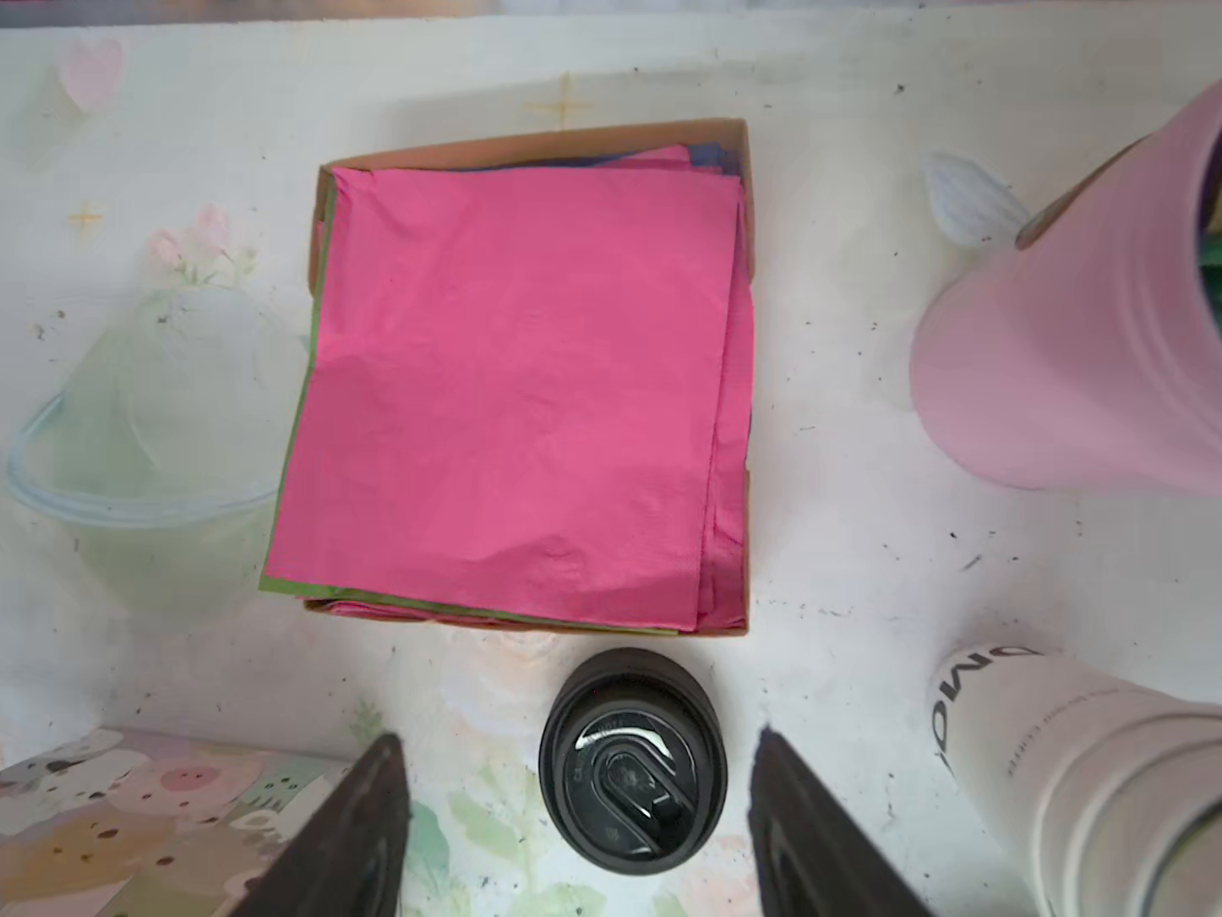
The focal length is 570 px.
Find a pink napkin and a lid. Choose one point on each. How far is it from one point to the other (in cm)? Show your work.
Pink napkin: at (518, 471), depth ≈ 27.4 cm
Lid: at (630, 753), depth ≈ 26.1 cm
Gap across the image ≈ 13.1 cm
Depth gap = 27.4 − 26.1 = 1.3 cm
Straight-line distance = √(gap across the image² + depth gap²) = √(13.1² + 1.3²) = 13.2 cm
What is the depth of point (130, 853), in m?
0.239
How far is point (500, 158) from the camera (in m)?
0.285
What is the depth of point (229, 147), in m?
0.368
